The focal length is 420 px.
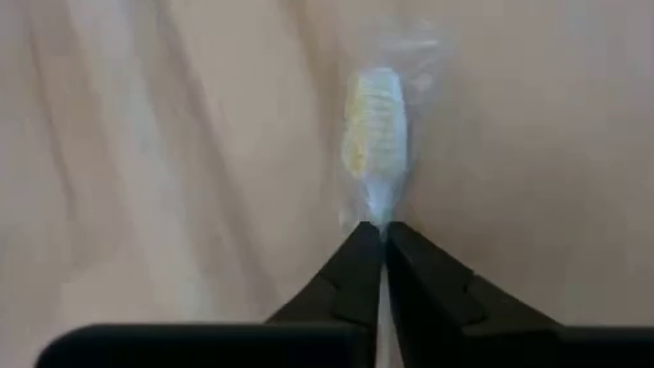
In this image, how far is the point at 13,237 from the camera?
17.5 centimetres

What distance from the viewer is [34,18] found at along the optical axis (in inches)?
6.91

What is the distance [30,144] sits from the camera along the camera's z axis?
173mm

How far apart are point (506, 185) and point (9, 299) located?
0.634 feet

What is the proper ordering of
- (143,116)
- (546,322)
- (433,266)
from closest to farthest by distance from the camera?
(546,322) → (433,266) → (143,116)

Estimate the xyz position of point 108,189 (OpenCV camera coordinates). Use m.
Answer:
(-0.079, 0.002, 0.154)

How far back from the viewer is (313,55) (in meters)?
0.12

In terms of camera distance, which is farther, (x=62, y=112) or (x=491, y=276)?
(x=62, y=112)

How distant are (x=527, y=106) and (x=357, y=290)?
2.46 inches

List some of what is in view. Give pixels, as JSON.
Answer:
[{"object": "clear wrapper", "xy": [375, 139]}]

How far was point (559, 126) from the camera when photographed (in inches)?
3.71

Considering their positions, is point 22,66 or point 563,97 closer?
point 563,97

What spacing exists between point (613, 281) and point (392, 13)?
0.277 feet

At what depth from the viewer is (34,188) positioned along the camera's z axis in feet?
0.56

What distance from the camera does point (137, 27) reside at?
5.94 inches

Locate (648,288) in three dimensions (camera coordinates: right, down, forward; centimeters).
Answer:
(6.8, 2.2, 8.7)

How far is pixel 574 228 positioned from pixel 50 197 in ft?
0.59

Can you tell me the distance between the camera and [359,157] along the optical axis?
0.11 meters
